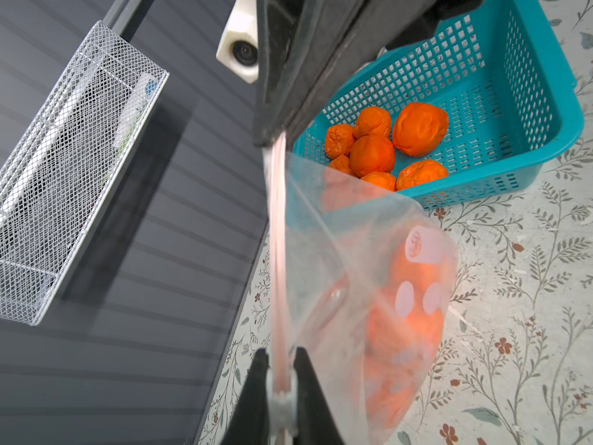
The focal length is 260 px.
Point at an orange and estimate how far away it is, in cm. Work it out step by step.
Pixel: (421, 124)
Endpoints: (397, 118), (441, 140)
Size in the image = √((441 − 397)² + (140 − 118)²) = 49 px
Real size ≈ 7.0 cm
Depth = focal length × real size / size in the image = 260 × 7.0 / 49 = 37.1 cm
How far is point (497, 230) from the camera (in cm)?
31.1
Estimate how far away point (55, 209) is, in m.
0.354
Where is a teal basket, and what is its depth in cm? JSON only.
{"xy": [490, 70], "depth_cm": 38.4}
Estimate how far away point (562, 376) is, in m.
0.234
